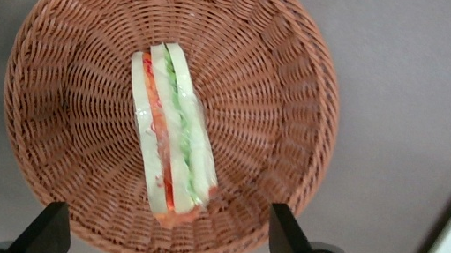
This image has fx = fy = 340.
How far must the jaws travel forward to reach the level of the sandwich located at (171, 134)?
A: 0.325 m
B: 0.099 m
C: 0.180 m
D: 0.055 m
B
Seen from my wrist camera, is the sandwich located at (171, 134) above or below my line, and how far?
up by 0.009 m
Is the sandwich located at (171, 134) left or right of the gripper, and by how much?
left by 0.007 m
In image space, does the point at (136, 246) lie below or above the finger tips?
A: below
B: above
A
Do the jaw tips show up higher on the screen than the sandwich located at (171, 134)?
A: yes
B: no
B
